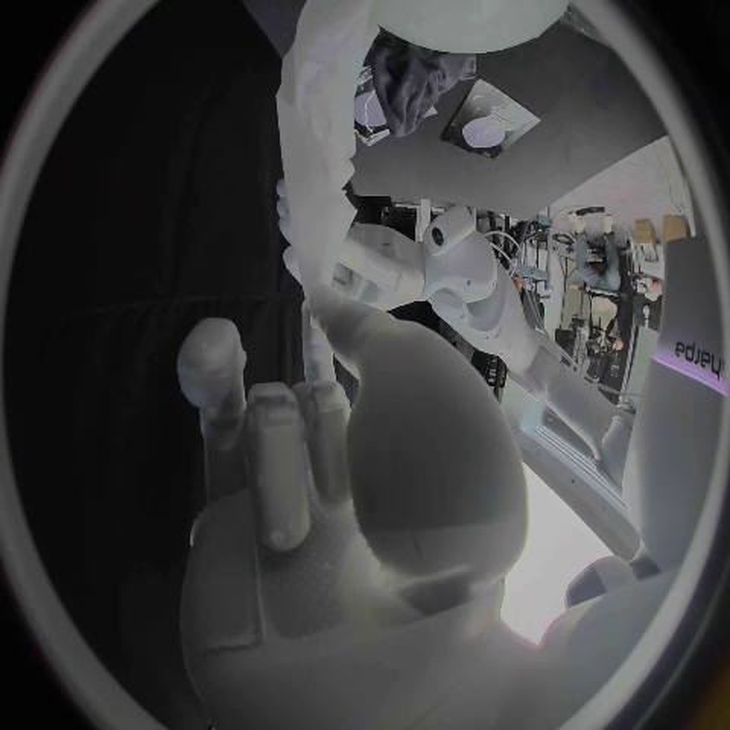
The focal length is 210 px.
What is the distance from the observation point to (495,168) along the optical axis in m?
0.327

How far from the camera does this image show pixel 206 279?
1.288 ft

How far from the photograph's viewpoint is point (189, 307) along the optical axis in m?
0.359

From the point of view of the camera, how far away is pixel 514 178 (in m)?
0.327

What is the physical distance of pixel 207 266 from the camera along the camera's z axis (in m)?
0.389

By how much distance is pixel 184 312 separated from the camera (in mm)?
348

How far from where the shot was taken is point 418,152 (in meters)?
0.368

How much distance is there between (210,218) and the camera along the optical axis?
0.361 m

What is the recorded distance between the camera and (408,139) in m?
0.333
